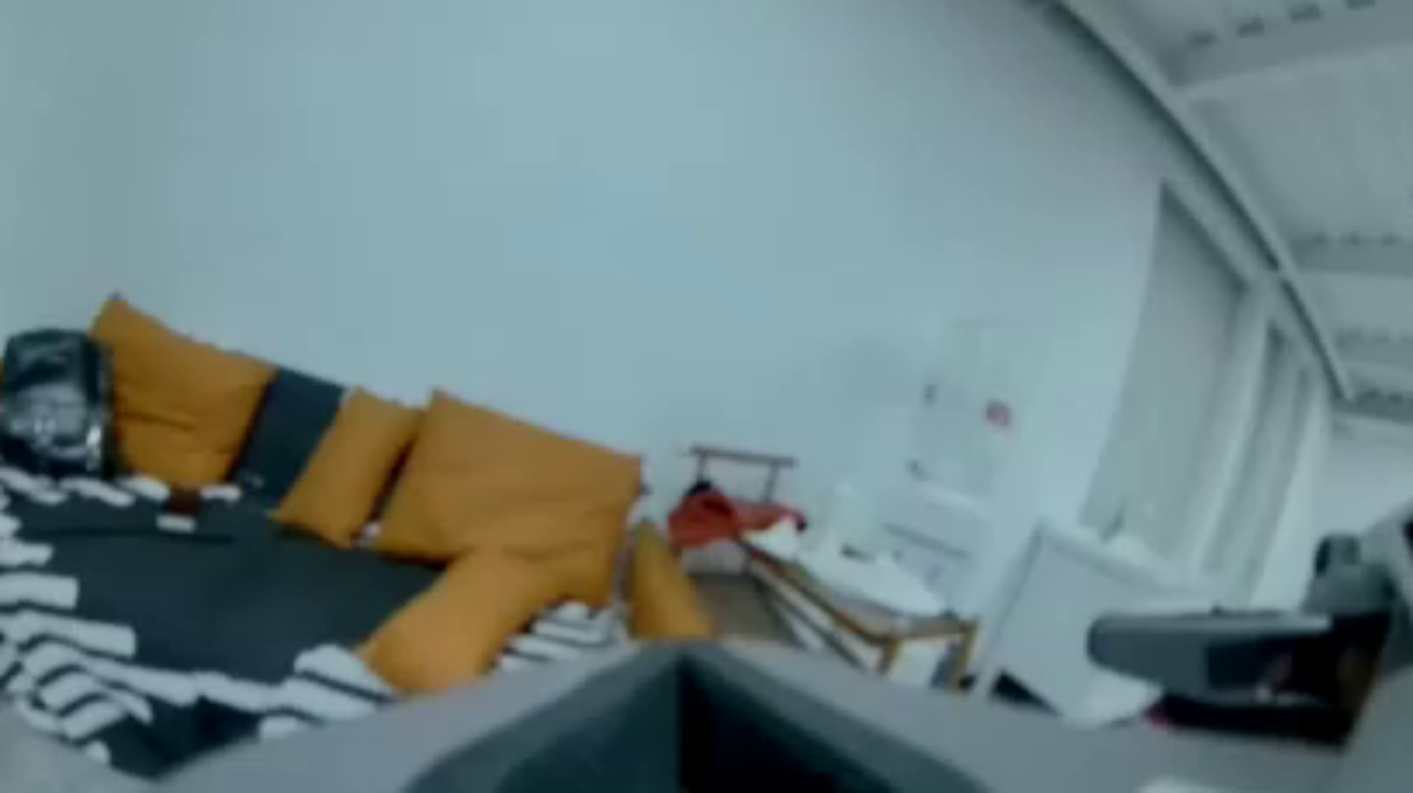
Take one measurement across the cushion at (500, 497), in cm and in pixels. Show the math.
True size: about 48.9 cm
Opposite edges: (406, 471), (620, 530)
Size in the image = sqrt((620 - 406)^2 + (530 - 471)^2) = 222 px
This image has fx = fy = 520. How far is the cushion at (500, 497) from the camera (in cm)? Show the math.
Distance from the camera = focal length * true size / size in the image = 520 * 48.9 / 222 = 114.5 cm
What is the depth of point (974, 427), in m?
1.217
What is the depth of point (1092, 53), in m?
1.537
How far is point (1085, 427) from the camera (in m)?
1.720
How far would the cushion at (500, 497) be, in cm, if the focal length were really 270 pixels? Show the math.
Distance from the camera = focal length * true size / size in the image = 270 * 48.9 / 222 = 59.5 cm
